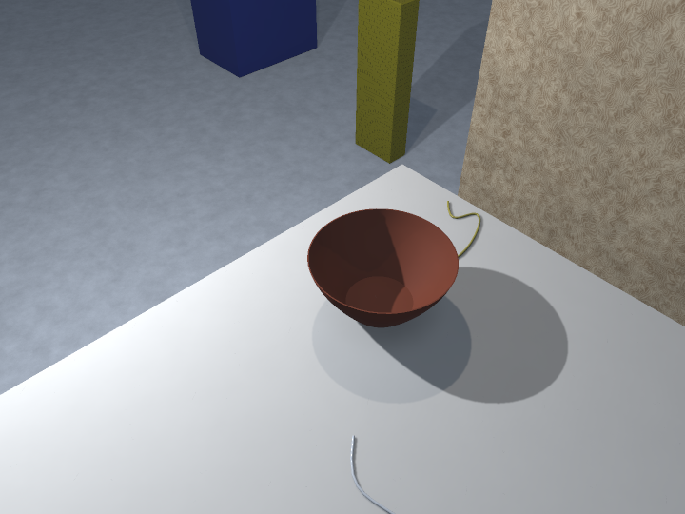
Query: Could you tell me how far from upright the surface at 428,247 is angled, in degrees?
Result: 28
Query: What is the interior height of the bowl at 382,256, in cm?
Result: 9
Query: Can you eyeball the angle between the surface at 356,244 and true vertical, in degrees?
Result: 31
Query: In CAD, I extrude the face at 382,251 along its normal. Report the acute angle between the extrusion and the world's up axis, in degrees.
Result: 57
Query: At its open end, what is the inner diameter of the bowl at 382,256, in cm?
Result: 20
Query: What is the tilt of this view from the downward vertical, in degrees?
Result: 46
